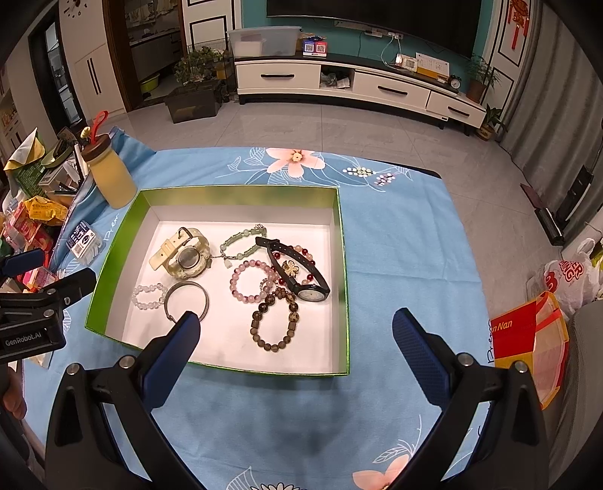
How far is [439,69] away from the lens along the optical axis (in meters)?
1.222

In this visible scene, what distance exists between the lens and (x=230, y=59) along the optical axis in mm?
1279

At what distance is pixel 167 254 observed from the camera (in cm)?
23.0

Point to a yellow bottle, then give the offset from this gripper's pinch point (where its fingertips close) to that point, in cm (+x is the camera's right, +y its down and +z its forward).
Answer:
(109,173), offset (-33.3, -16.3, 16.5)

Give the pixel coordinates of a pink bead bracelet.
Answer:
(251,281)

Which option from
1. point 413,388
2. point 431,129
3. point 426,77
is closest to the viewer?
point 413,388

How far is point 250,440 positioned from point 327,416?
87 millimetres

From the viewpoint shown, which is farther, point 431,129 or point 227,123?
point 431,129

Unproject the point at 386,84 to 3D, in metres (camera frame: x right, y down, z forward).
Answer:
(0.631, -1.148, 1.270)

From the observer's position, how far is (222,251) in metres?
0.298

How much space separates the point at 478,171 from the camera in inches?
48.62

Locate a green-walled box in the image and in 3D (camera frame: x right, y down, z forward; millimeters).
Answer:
[341, 241], at (43, -4, 227)

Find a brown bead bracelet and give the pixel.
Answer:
(275, 320)

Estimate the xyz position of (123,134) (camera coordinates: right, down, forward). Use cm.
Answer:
(-36.0, -22.9, 33.8)

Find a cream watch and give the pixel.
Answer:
(181, 256)

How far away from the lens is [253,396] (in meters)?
0.204

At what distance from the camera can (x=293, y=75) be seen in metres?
1.299

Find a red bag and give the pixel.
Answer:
(528, 339)

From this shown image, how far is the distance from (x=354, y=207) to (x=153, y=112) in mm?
2267

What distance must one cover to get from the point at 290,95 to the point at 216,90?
1.781ft

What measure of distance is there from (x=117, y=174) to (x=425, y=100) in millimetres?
1897

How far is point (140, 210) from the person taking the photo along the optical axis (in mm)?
271

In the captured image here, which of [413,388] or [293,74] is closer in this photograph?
[413,388]
